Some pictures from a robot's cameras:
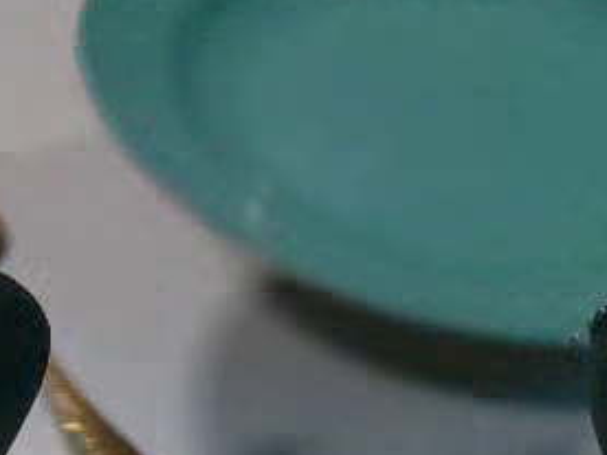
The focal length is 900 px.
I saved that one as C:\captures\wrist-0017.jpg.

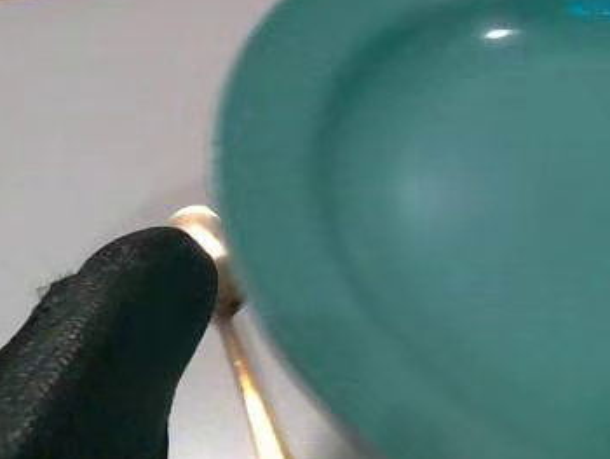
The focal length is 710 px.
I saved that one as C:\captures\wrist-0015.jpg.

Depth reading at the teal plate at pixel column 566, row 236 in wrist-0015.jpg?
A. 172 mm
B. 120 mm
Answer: A.
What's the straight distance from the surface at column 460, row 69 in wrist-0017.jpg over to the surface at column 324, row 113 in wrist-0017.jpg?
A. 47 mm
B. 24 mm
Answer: A.
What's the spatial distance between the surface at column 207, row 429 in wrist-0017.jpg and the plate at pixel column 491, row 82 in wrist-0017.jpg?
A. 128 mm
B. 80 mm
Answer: A.
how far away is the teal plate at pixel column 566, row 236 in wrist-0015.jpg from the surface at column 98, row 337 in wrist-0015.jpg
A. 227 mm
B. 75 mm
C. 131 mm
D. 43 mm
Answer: C.
